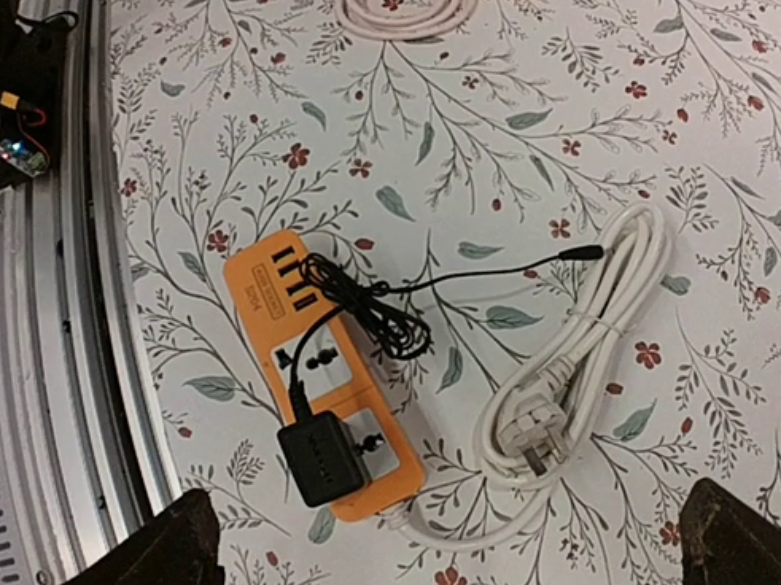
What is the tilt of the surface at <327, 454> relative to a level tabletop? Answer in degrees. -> Approximately 6 deg
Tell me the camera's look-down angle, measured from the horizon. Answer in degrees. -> Approximately 70 deg
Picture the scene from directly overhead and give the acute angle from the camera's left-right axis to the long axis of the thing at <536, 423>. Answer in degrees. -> Approximately 49 deg
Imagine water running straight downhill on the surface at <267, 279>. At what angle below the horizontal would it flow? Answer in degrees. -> Approximately 2 deg
